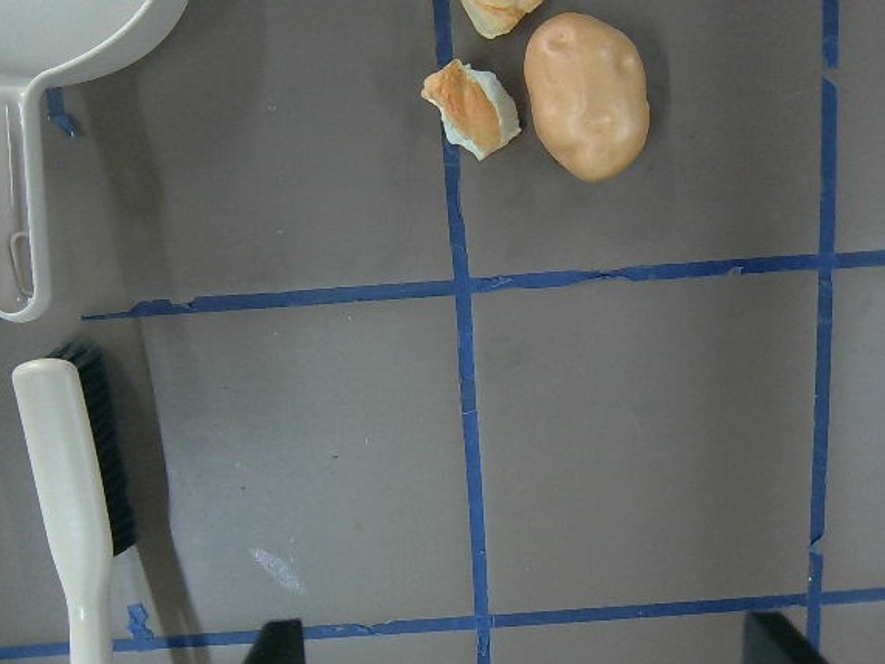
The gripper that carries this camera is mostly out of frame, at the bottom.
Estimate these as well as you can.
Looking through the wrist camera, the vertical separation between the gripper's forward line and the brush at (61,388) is 19 mm up.
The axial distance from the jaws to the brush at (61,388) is 266 mm.
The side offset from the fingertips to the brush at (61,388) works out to 251 mm to the left.
